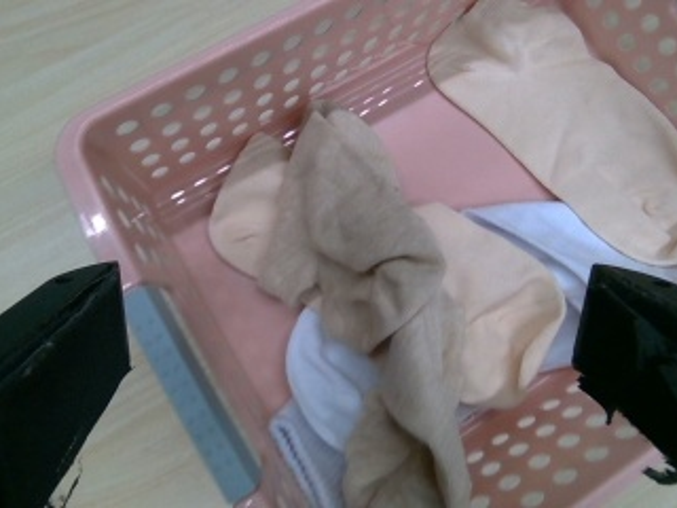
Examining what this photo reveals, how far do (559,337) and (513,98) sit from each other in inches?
5.30

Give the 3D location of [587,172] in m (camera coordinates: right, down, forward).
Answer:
(0.138, -0.045, 0.264)

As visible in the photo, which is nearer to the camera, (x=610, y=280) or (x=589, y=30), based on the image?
(x=610, y=280)

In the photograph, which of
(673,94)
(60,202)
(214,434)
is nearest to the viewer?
(214,434)

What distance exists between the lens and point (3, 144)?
235 millimetres

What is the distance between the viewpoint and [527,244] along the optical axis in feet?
0.760

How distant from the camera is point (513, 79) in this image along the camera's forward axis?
268 millimetres

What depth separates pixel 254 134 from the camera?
23.9 cm

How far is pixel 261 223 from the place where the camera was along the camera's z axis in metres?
0.237

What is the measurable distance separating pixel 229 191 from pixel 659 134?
240 millimetres

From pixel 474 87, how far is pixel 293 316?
164mm

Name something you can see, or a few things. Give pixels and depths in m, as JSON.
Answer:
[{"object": "grey-blue strip", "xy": [183, 398], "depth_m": 0.149}, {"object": "white sock", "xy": [326, 375], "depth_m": 0.226}, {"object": "basket", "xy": [178, 159], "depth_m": 0.219}, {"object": "crumpled tan sock", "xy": [358, 244], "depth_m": 0.201}]

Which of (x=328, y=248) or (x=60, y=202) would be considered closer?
(x=328, y=248)

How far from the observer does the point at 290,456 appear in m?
0.196

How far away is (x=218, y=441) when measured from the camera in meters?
0.148

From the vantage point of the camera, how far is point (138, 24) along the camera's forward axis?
254mm

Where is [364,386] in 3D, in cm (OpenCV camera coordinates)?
(1.2, 6.4, 22.4)

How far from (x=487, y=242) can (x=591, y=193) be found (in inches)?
3.06
